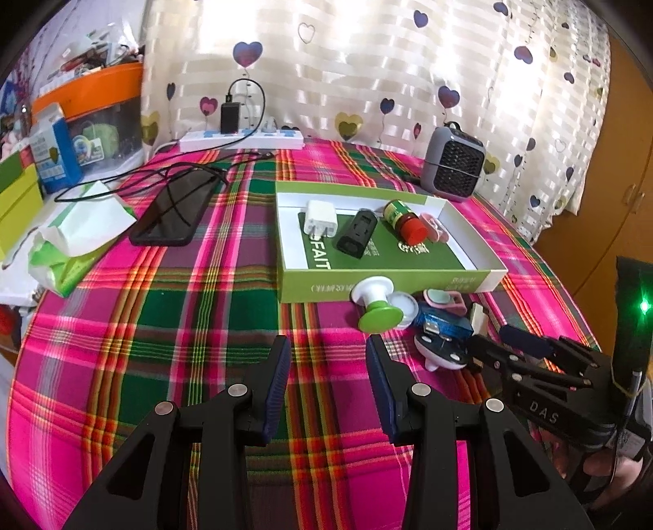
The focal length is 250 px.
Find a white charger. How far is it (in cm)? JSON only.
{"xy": [320, 221], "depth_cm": 24.3}
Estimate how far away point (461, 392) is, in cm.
15.7
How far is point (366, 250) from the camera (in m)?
0.252
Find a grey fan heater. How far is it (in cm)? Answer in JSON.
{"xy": [454, 157], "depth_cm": 35.4}
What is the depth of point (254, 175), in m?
0.334
